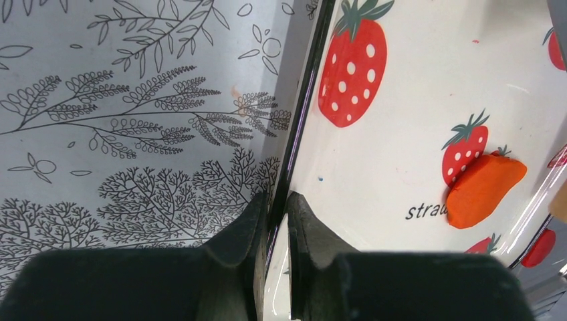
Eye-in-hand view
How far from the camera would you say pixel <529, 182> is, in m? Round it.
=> 0.29 m, roughly.
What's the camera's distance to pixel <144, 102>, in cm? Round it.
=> The depth is 11 cm.
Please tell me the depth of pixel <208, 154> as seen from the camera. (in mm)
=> Roughly 129 mm.
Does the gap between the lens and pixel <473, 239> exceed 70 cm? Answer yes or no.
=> no
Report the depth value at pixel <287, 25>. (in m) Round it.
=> Pixel <287, 25> sits about 0.12 m away.
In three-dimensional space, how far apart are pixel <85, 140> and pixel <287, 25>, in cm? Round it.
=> Just about 9 cm.
